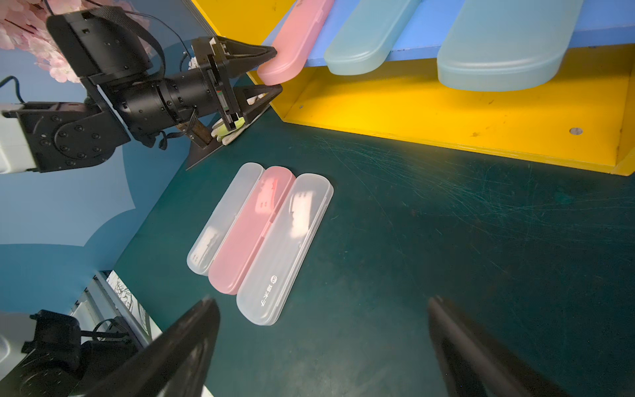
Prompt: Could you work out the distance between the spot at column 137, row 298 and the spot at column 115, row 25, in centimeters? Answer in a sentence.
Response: The real-world distance between the spot at column 137, row 298 and the spot at column 115, row 25 is approximately 46.6 cm.

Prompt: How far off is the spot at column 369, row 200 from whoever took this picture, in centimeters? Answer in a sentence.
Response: The camera is separated from the spot at column 369, row 200 by 33.0 cm.

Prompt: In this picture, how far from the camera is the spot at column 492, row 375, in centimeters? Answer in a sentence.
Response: From where the picture was taken, the spot at column 492, row 375 is about 6.5 cm away.

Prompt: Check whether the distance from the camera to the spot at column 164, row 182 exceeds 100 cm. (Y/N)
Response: N

